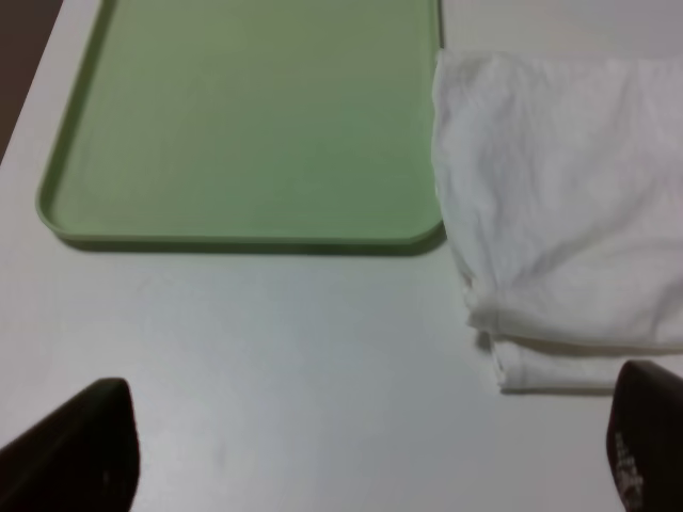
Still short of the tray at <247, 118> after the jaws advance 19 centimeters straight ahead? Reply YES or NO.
YES
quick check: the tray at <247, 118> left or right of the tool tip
left
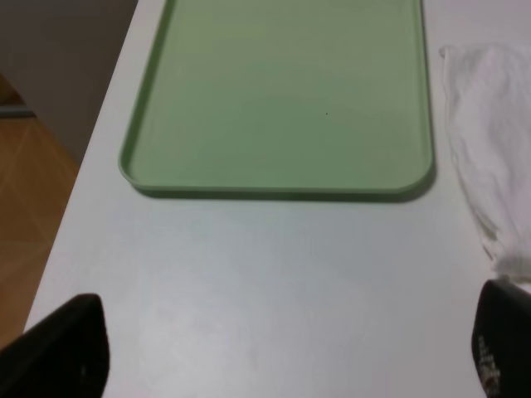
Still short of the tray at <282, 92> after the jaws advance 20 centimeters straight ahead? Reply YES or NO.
YES
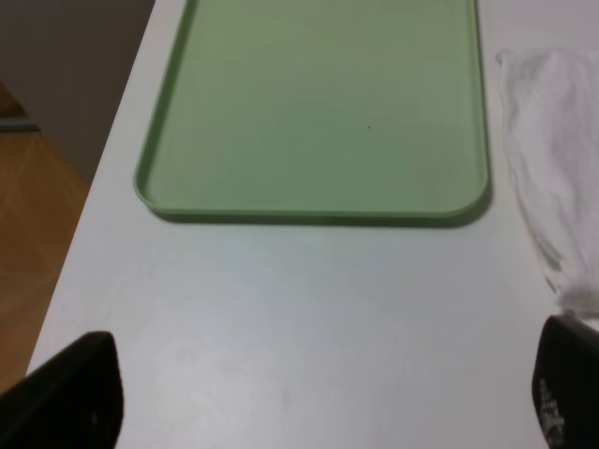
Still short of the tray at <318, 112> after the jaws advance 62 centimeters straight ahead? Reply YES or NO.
NO
